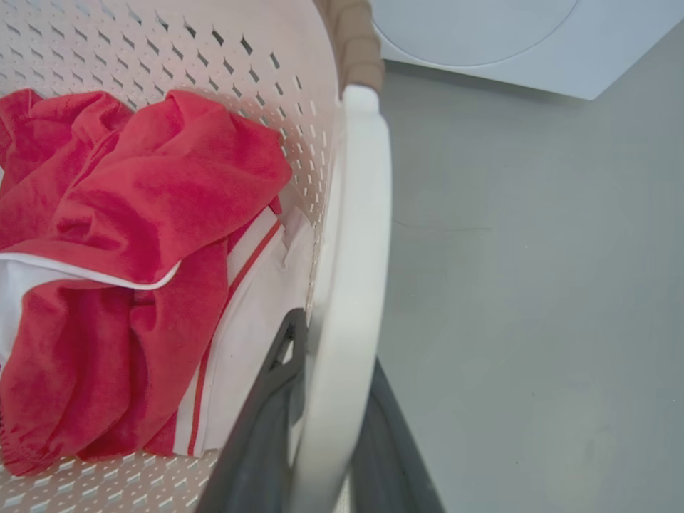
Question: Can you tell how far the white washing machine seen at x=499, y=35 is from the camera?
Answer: 20.4 centimeters.

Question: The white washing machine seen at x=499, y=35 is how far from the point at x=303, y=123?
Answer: 14.1 centimeters.

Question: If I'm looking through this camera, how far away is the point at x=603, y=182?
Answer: 22.3 centimeters.

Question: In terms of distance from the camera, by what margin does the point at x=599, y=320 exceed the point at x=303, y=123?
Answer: 6.8 centimeters.

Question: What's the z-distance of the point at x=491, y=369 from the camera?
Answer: 21.1 centimeters.

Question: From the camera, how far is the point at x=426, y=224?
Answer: 21.8 centimeters.

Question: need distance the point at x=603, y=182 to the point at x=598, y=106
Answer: 5.0 centimeters.

